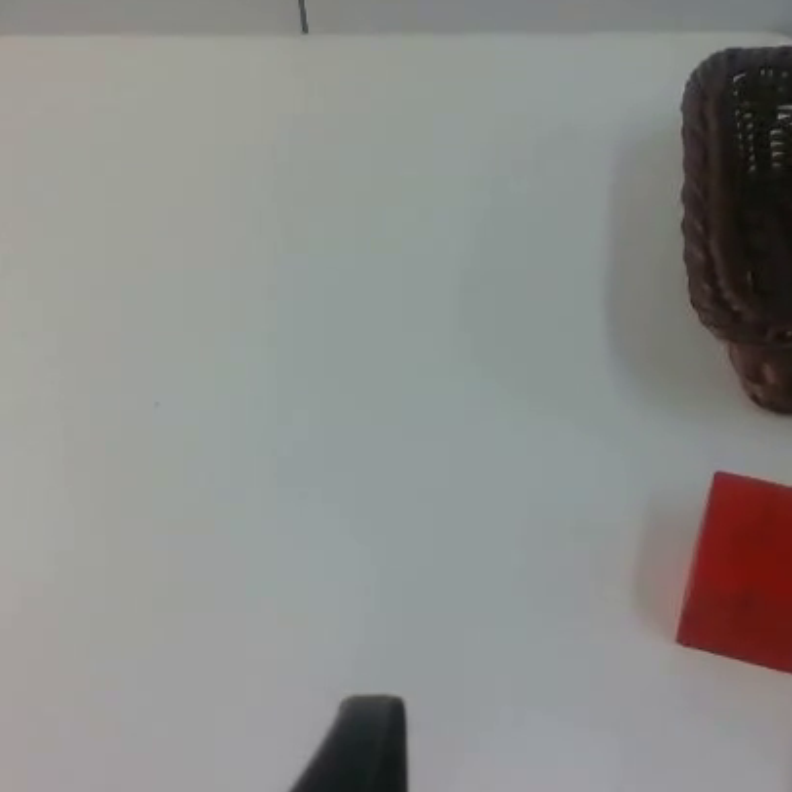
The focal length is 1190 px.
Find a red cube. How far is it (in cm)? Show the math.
Location: (761, 574)
Edge pixels: (747, 661), (788, 486)
Span in the image = √((788 - 747)² + (661 - 486)²) = 180 px
True span ≈ 6.6 cm
Depth = focal length · true span / span in the image = 1190 · 6.6 / 180 = 43.6 cm
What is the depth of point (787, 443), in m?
0.51
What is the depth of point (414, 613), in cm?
46.2
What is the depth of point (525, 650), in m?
0.45
